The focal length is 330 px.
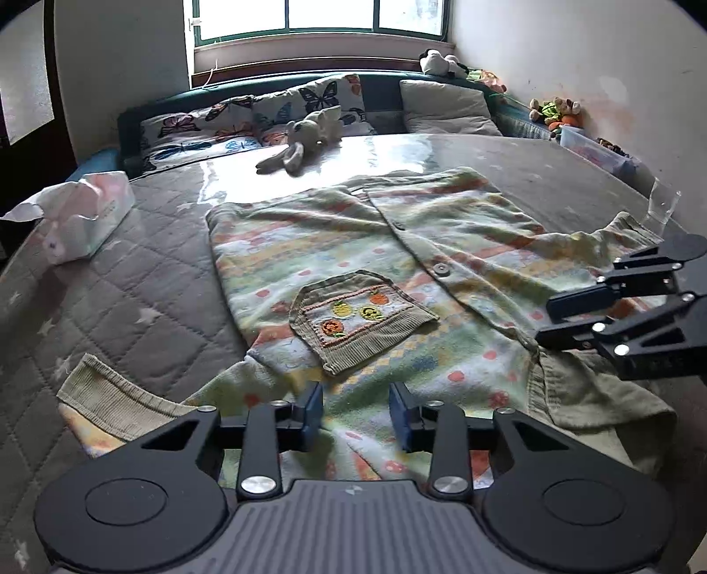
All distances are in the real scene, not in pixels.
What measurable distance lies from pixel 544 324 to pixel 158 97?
6.416 ft

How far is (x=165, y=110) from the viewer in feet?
4.272

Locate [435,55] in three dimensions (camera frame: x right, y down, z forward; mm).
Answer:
(522, -1505, 1694)

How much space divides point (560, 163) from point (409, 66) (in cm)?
190.6

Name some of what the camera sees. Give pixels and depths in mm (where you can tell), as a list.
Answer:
- sleeve cuff [110,398]: 143 mm
- quilted grey table [145,301]: 221 mm
- clear plastic box [597,152]
- small patterned button-up cardigan [376,248]: 272 mm
- tissue pack [83,217]: 254 mm
- grey stuffed rabbit [305,139]: 456 mm

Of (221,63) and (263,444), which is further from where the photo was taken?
(221,63)

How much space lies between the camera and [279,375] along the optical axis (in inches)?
6.53

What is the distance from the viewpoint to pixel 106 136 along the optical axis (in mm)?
1292

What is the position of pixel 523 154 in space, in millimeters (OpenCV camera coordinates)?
(334, -268, 553)

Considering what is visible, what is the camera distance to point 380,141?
0.529 m

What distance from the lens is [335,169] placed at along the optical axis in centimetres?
41.6

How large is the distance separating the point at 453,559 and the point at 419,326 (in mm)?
168

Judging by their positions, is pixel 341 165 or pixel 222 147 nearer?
pixel 341 165

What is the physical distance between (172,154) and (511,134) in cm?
197.5

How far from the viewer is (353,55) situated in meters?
2.039

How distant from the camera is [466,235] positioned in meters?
0.298

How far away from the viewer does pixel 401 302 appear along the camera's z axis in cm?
22.0

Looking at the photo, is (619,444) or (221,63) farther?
(221,63)
